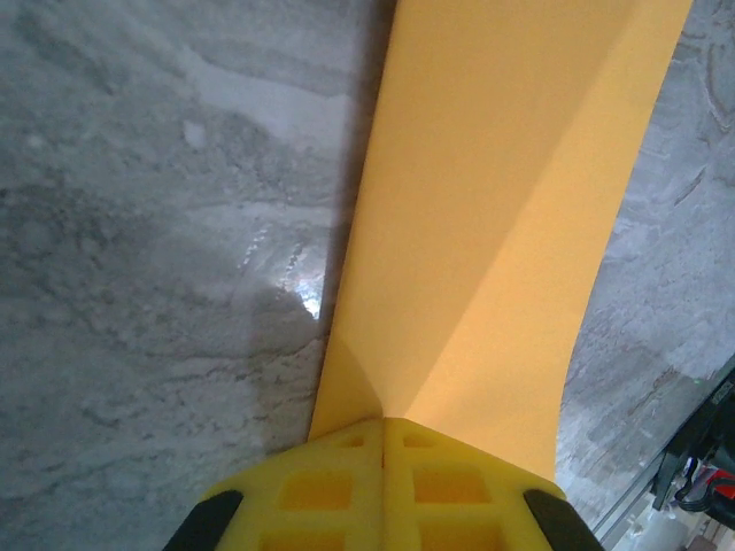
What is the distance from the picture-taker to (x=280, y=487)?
6.6 centimetres

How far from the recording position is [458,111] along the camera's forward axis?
75 mm

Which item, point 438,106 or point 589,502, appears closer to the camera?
point 438,106

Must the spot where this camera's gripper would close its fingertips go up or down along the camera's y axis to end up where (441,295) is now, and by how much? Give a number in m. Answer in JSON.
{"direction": "up", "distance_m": 0.031}

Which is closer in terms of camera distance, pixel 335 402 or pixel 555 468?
pixel 335 402

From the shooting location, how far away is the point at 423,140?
0.07 m

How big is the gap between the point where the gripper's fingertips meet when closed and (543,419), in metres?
0.07

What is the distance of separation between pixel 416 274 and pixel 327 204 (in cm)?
2.4

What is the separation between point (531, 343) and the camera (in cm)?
12.1

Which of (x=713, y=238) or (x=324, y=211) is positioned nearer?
(x=324, y=211)

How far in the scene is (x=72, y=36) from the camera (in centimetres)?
4.1

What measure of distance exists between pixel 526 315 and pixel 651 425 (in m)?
0.21

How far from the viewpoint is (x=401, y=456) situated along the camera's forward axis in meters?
0.07

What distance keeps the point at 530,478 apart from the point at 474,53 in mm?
66

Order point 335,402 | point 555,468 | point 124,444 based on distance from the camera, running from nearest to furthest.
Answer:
1. point 124,444
2. point 335,402
3. point 555,468

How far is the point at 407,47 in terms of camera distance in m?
0.06

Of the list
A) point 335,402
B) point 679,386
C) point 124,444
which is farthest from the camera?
point 679,386

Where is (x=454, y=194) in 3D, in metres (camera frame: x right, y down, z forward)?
(0.015, -0.015, 0.081)

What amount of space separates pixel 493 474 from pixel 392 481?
1.5 centimetres

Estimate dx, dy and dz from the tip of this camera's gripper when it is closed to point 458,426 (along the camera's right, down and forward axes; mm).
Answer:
(20, 2, 18)

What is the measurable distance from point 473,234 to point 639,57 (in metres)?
0.07

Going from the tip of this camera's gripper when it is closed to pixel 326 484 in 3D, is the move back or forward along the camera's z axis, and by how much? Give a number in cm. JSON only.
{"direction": "back", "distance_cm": 2.2}

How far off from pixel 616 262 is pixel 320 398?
111 millimetres

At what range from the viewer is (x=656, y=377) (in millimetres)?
230

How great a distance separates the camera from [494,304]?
10.2 centimetres

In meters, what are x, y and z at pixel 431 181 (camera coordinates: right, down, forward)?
(0.010, -0.016, 0.076)

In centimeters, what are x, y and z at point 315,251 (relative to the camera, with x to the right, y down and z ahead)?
(-0.9, -0.4, 6.7)
